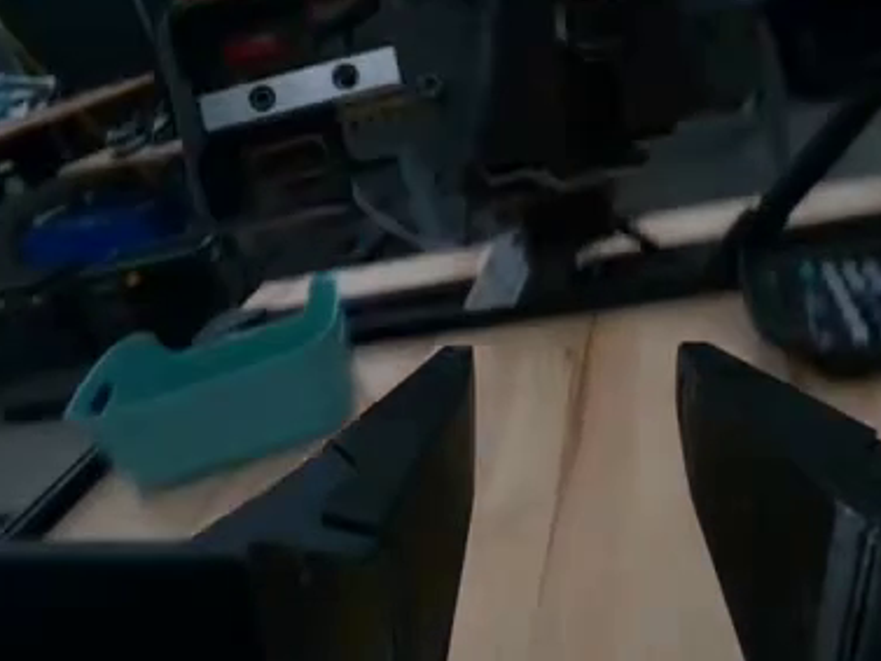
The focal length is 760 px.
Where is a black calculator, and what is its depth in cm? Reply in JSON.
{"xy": [872, 314], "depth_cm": 47.8}
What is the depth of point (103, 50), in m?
4.06
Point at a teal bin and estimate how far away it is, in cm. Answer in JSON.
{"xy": [202, 407], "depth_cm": 54.1}
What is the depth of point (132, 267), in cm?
235.8
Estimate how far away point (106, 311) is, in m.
2.54
